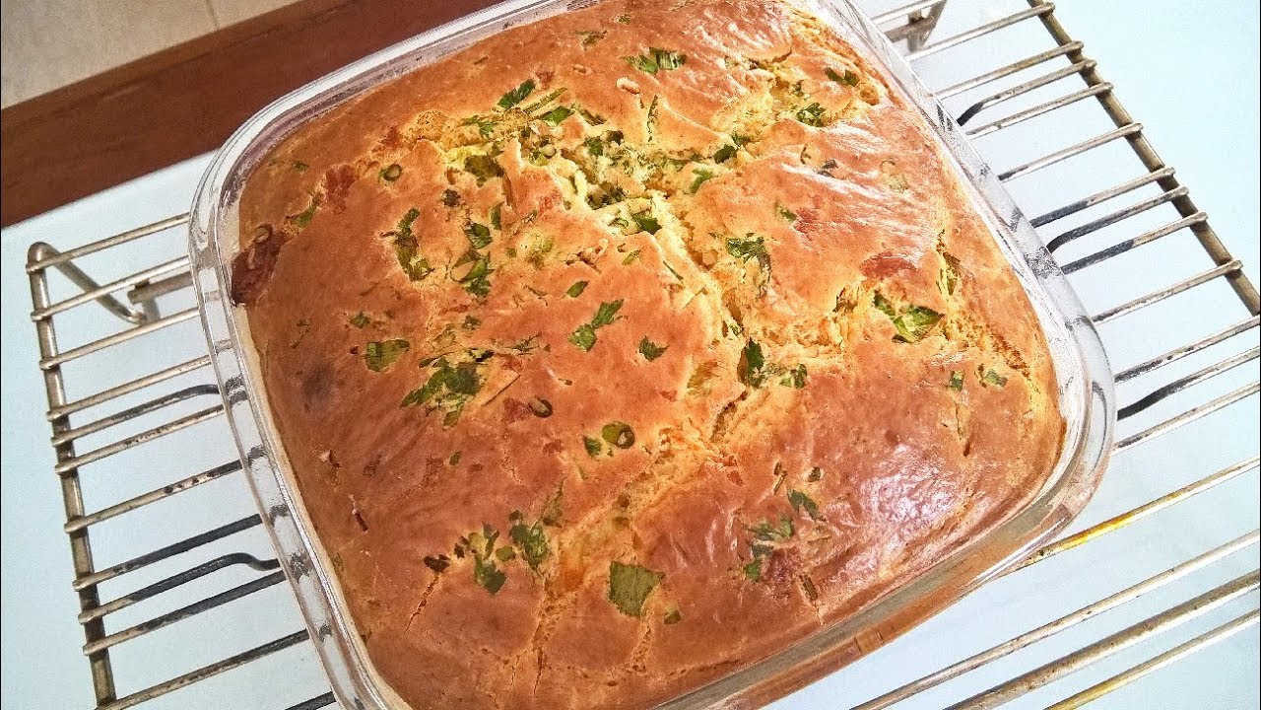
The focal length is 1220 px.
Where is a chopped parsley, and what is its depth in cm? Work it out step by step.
Position in the image: (449, 386)
Edge pixels: (400, 405), (490, 353)
Apparent size = √((490 - 400)² + (405 - 353)²) = 104 px
Physical size ≈ 2.6 cm
Distance = focal length × physical size / apparent size = 1220 × 2.6 / 104 = 30.5 cm
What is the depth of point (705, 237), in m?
0.317
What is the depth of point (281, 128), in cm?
36.7
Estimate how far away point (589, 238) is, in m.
0.314
